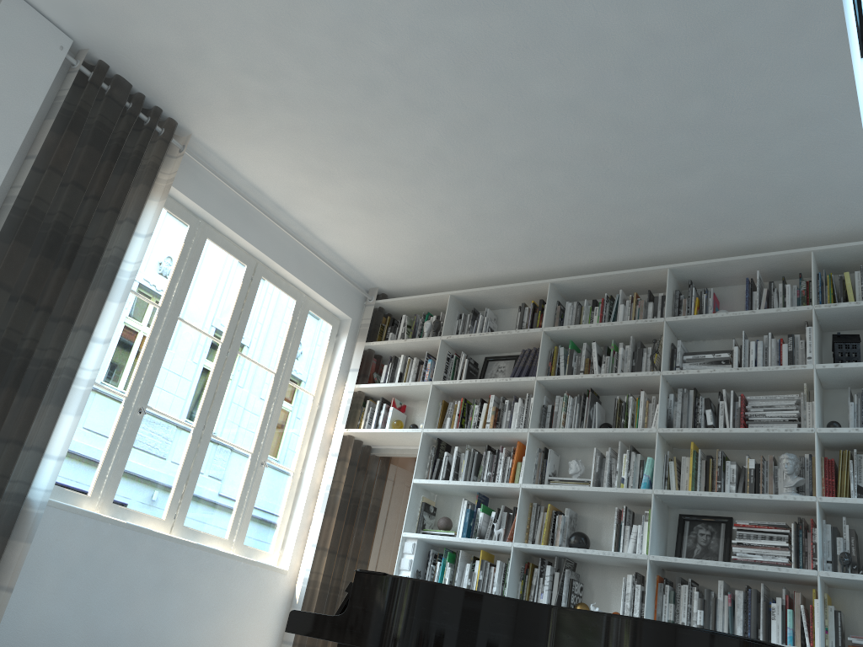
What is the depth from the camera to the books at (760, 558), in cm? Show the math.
Edges: (731, 556), (791, 561)
Real size parallel to the image plane ≈ 32.2 cm
Size in the image = sqrt((791 - 731)^2 + (561 - 556)^2) = 60 px
Focal length ≈ 750 px
Distance from the camera = focal length * real size / size in the image = 750 * 32.2 / 60 = 402.5 cm
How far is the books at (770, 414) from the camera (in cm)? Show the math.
Edges: (745, 414), (801, 414)
Real size parallel to the image plane ≈ 31.8 cm
Size in the image = 801 - 745 = 56 px
Distance from the camera = focal length * real size / size in the image = 750 * 31.8 / 56 = 425.9 cm
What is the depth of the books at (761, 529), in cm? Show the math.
Edges: (732, 527), (790, 529)
Real size parallel to the image plane ≈ 31.2 cm
Size in the image = sqrt((790 - 732)^2 + (529 - 527)^2) = 58 px
Distance from the camera = focal length * real size / size in the image = 750 * 31.2 / 58 = 403.4 cm
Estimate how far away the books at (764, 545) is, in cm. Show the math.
Edges: (732, 544), (789, 544)
Real size parallel to the image plane ≈ 30.5 cm
Size in the image = 789 - 732 = 57 px
Distance from the camera = focal length * real size / size in the image = 750 * 30.5 / 57 = 401.3 cm
